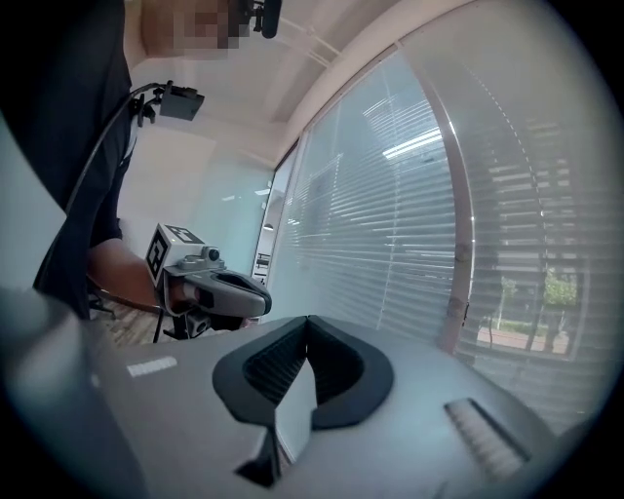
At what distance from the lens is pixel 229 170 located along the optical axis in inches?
59.83

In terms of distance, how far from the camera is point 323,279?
0.550m

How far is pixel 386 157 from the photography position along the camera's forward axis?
0.395 metres

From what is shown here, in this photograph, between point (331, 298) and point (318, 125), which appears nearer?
point (331, 298)

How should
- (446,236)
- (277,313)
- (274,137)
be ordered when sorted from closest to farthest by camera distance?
(446,236) < (277,313) < (274,137)

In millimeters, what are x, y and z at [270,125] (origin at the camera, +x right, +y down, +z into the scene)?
(-620, -1888, 1908)

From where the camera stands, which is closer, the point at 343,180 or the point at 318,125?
the point at 343,180

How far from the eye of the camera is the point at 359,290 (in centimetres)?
40.1

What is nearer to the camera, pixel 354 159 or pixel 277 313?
pixel 354 159

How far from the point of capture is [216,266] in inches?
7.69

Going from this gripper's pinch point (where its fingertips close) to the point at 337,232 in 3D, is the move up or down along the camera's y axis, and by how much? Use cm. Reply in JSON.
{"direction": "up", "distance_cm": 10.0}

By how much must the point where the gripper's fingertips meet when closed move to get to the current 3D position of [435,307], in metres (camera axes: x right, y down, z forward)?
(0.248, 0.067, 0.116)

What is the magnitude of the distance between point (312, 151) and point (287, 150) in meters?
0.747

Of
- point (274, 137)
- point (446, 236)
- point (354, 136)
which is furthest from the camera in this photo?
point (274, 137)

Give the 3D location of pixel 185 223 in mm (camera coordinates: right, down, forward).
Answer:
(-1324, -230, 1296)

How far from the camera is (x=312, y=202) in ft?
2.450

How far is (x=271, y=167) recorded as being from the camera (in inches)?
71.91

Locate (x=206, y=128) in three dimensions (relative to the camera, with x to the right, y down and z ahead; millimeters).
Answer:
(-1436, -1623, 1466)

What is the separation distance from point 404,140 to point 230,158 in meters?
1.853

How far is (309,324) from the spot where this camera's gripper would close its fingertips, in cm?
1.1

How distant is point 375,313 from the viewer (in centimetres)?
33.9

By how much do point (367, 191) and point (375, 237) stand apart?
0.162 meters

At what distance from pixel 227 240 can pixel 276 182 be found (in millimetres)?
962

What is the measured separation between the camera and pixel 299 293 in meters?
0.666

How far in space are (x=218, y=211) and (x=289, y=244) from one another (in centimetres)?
116.2

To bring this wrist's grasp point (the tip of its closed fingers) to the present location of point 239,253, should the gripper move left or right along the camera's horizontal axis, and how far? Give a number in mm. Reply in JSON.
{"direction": "left", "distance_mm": 835}

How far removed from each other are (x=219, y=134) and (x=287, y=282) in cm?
219.3
